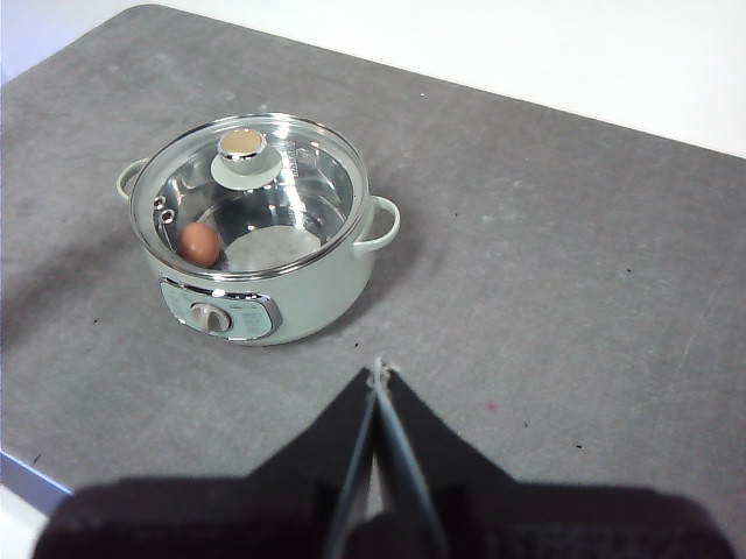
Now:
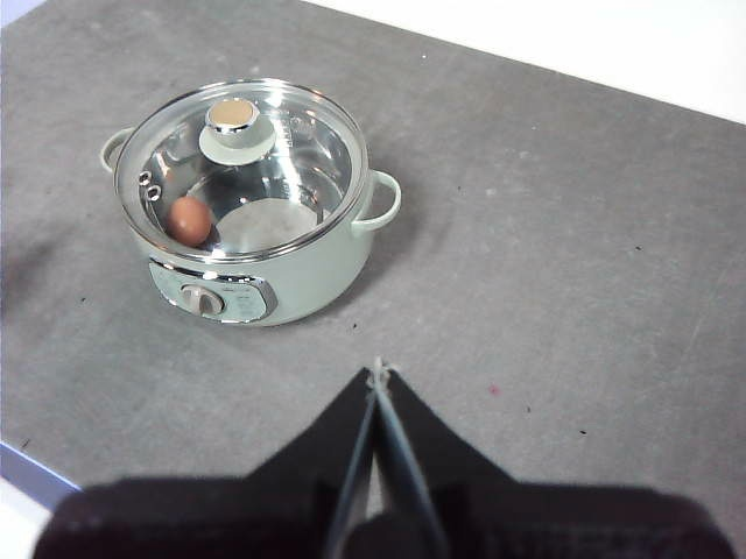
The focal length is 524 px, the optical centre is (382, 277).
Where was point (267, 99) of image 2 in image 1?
[274, 132]
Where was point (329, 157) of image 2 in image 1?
[332, 187]
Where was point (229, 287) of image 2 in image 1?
[236, 304]
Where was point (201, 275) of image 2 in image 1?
[210, 293]
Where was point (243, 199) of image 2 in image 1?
[250, 227]
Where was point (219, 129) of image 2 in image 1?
[230, 157]
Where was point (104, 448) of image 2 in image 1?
[112, 463]
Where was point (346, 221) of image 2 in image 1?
[348, 242]
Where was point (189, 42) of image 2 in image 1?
[201, 83]
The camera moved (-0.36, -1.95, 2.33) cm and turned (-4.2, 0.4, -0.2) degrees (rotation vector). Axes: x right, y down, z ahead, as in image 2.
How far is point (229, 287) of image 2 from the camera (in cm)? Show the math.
Same point in image 1: (236, 304)
Lens distortion: small
With the camera's turn undone = (236, 304) rotated by (4.2, -0.4, 0.2) degrees = (232, 265)
Shift in y = 265 − 287 = -22 px
Pixels from centre = 265 − 277 = -12 px
Depth = (focal length × move down − pixels from centre × move ahead) ÷ shift = (524 × (-1.95) − (-12) × 2.33) ÷ (-22) = (-1021.8 − (-27.96)) ÷ (-22) = -993.84 ÷ (-22) = 45.2 cm
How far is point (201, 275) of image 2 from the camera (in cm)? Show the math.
Same point in image 1: (210, 293)
Lens distortion: small
With the camera's turn undone = (210, 293) rotated by (4.2, -0.4, 0.2) degrees = (206, 254)
Shift in y = 254 − 275 = -21 px
Pixels from centre = 254 − 277 = -23 px
Depth = (focal length × move down − pixels from centre × move ahead) ÷ shift = (524 × (-1.95) − (-23) × 2.33) ÷ (-21) = (-1021.8 − (-53.59)) ÷ (-21) = -968.21 ÷ (-21) = 46.1 cm
